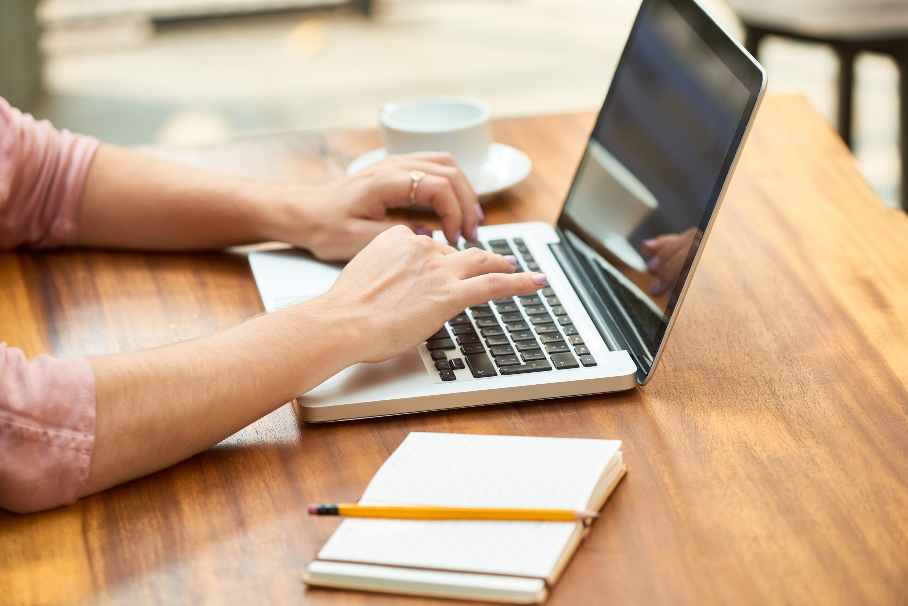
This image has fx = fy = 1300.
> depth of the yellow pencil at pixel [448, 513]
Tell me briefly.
It's 0.76 meters away.
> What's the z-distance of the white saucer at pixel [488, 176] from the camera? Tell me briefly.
1.18 meters, roughly.
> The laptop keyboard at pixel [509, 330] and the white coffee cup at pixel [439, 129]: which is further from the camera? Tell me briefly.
The white coffee cup is more distant.
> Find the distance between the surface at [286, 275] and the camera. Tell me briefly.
Estimated at 1.04 meters.
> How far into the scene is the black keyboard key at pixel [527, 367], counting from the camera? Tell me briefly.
Roughly 0.88 meters from the viewpoint.
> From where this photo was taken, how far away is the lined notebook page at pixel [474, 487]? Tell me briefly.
Its depth is about 0.78 meters.
